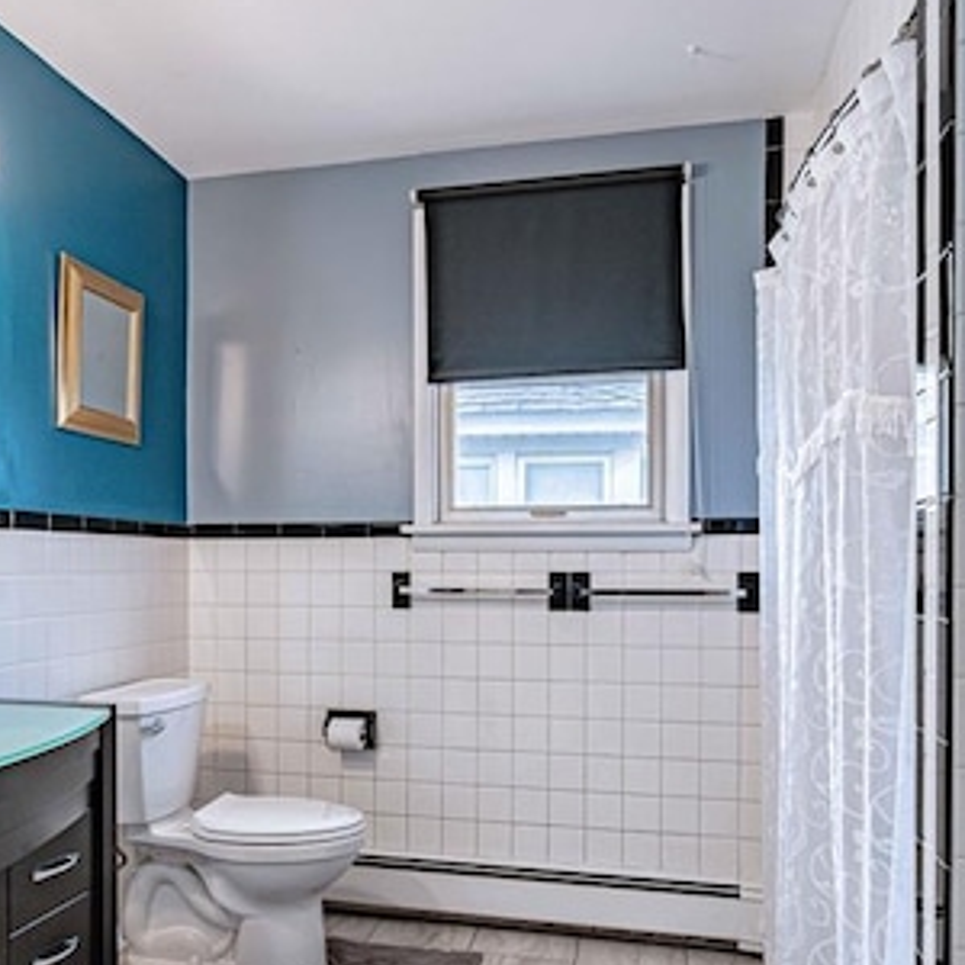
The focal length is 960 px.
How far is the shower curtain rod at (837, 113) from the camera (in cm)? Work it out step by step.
Endpoints: (921, 16), (779, 193)
Actual span ≈ 37.0 cm
Span in the image = √((921 − 779)² + (193 − 16)²) = 227 px
Depth = focal length × actual span ÷ span in the image = 960 × 37.0 ÷ 227 = 156.5 cm
